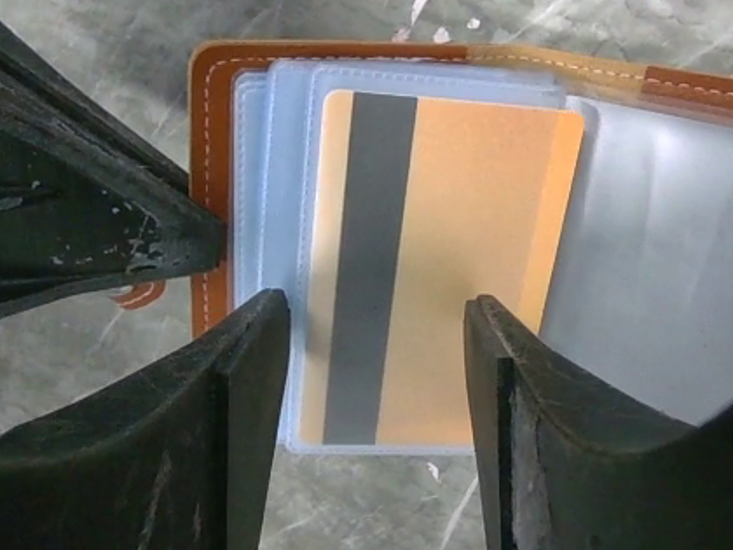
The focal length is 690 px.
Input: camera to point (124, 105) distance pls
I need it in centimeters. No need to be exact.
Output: Point (124, 105) sits about 20 centimeters away.
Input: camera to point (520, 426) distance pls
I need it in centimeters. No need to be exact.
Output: Point (520, 426) sits about 9 centimeters away.
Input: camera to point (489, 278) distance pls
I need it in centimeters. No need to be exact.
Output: Point (489, 278) sits about 15 centimeters away.
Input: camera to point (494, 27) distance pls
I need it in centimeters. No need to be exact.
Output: Point (494, 27) sits about 17 centimeters away.
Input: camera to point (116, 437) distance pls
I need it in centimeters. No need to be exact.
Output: Point (116, 437) sits about 8 centimeters away.
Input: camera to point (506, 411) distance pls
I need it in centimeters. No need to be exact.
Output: Point (506, 411) sits about 10 centimeters away.
